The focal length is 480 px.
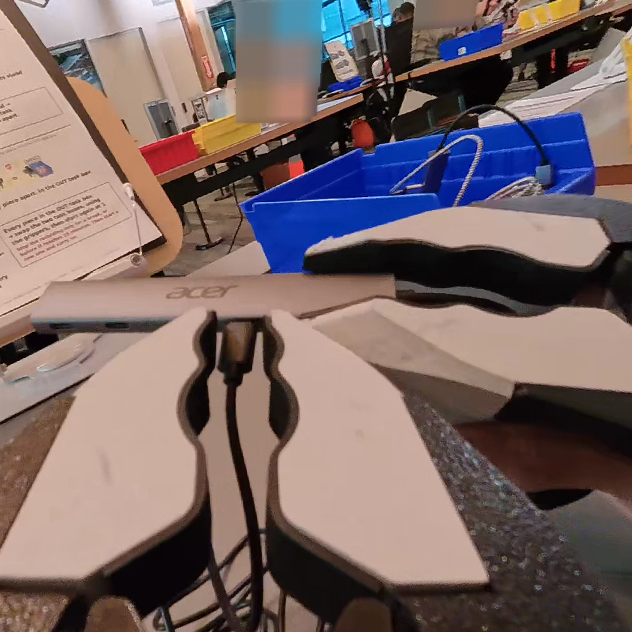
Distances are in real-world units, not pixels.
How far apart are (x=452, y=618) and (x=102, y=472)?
0.053 metres

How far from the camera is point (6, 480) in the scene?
6.7cm

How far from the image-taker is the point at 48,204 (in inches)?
18.03

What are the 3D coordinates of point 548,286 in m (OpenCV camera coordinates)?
(0.068, -0.007, 0.161)

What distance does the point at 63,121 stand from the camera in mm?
494

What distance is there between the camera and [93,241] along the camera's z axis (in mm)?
468

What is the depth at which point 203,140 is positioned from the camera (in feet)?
6.343

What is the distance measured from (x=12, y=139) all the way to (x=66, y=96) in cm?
8.1

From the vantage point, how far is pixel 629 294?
16.6cm

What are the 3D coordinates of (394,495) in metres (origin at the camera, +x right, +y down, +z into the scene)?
(0.011, 0.028, 0.075)

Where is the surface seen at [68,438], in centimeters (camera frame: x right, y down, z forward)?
(-4.4, 2.2, 7.6)

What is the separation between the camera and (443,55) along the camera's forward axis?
3311mm

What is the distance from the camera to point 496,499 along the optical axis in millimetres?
77

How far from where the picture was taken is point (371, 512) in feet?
0.234
